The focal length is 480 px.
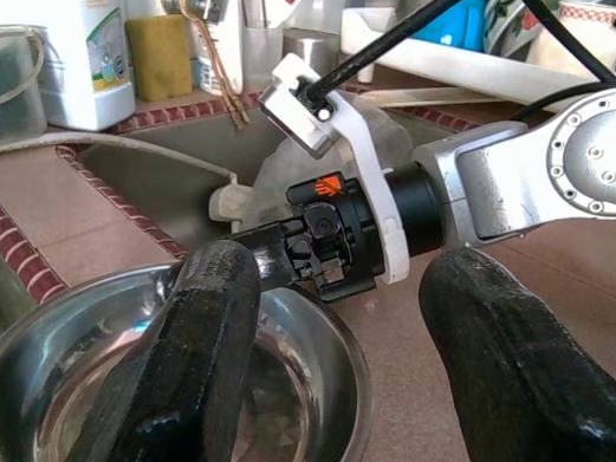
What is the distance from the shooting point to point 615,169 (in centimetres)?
19.6

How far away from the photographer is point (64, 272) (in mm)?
272

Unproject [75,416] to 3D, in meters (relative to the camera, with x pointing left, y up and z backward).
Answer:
(0.100, -0.080, -0.203)

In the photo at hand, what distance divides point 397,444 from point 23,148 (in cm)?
38.9

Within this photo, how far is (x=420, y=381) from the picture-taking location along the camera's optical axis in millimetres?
218

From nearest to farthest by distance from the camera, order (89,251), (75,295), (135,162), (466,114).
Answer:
(75,295) → (89,251) → (135,162) → (466,114)

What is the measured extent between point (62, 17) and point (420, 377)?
40.8 cm

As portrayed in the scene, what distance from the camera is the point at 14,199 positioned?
0.341 meters

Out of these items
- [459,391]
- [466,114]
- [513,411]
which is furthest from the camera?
[466,114]

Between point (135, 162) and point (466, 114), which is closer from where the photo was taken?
point (135, 162)

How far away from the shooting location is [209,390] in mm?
60

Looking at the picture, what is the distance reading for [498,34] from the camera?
593 mm

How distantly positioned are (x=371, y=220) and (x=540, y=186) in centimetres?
7.6

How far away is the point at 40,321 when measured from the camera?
20.9 centimetres

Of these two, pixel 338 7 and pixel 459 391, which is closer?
pixel 459 391

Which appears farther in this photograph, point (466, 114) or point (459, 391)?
point (466, 114)

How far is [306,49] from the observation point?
635 millimetres

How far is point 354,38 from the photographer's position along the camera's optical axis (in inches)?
25.17

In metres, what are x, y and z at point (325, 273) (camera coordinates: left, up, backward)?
(-0.008, -0.019, -0.219)

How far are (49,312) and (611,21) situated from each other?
21.70 inches

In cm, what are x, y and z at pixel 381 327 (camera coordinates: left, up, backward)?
(-3.8, -5.0, -24.4)

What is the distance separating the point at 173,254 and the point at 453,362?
0.768ft

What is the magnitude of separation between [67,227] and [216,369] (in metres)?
0.291
